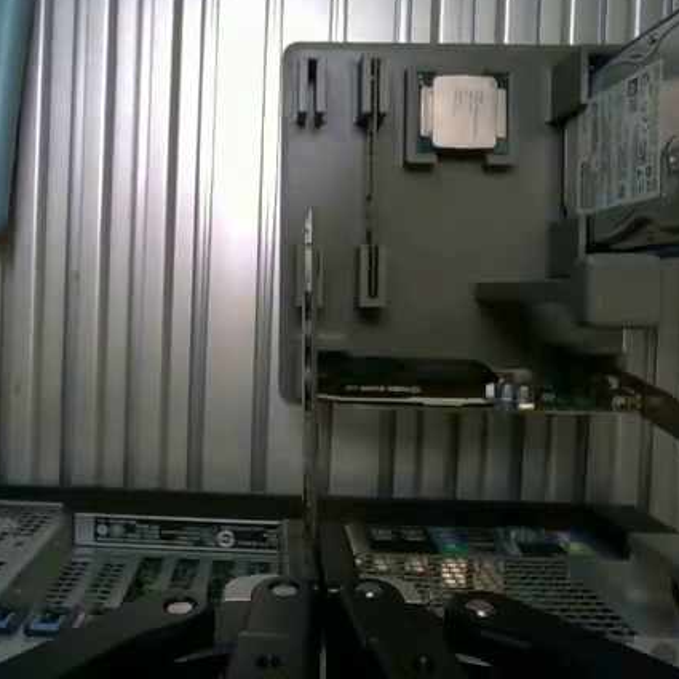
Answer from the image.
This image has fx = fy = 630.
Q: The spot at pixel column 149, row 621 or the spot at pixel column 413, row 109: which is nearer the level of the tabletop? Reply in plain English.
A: It's the spot at pixel column 413, row 109.
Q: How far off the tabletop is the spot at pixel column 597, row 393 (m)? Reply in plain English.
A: It's 0.075 meters up.
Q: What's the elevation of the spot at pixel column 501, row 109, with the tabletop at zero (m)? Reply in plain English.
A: It's 0.023 meters up.
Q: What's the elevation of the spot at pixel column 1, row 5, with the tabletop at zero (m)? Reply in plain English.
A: Its height is 0.035 meters.
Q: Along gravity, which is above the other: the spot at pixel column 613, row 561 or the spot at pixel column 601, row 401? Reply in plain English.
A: The spot at pixel column 601, row 401 is higher.
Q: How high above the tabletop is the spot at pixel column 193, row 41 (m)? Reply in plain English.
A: Its height is 0.000 meters.
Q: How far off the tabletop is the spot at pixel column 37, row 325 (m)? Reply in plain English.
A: Its height is 0.000 meters.
